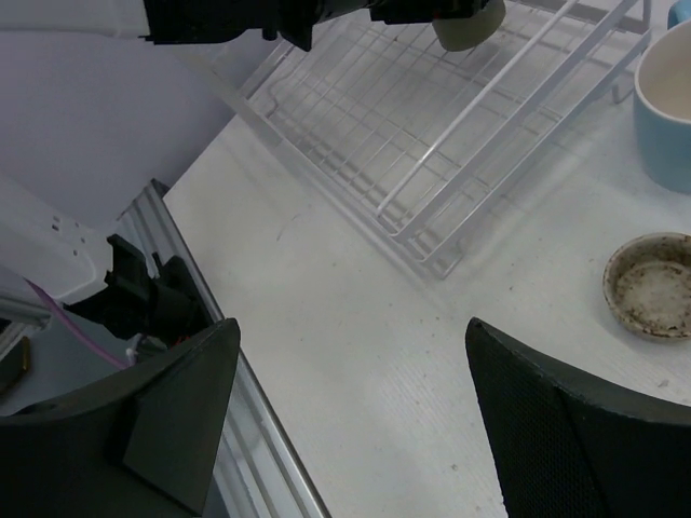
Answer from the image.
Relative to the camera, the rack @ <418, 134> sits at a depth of 47.4 cm.
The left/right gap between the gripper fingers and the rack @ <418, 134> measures 7.3 cm to the right.
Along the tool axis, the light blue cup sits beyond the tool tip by 19.3 cm.
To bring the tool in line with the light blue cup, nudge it right.
